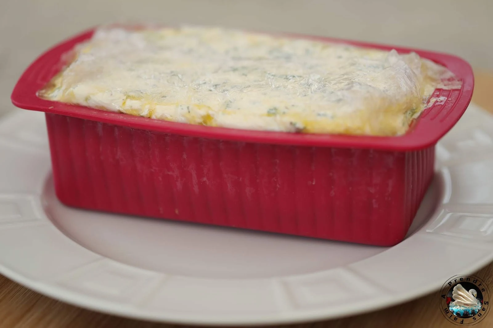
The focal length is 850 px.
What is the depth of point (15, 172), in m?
0.502
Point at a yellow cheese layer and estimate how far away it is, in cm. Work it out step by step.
Location: (249, 80)
Opposite edges: (63, 71), (456, 86)
Apparent size = sqrt((456 - 63)^2 + (86 - 71)^2) = 393 px
True size ≈ 21.0 cm
Depth = focal length * true size / apparent size = 850 * 21.0 / 393 = 45.4 cm
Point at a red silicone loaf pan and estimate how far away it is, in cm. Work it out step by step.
Location: (243, 165)
Opposite edges: (50, 147), (429, 178)
Apparent size = sqrt((429 - 50)^2 + (178 - 147)^2) = 380 px
True size ≈ 19.5 cm
Depth = focal length * true size / apparent size = 850 * 19.5 / 380 = 43.6 cm
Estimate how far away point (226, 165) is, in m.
0.433
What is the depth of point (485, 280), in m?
0.415
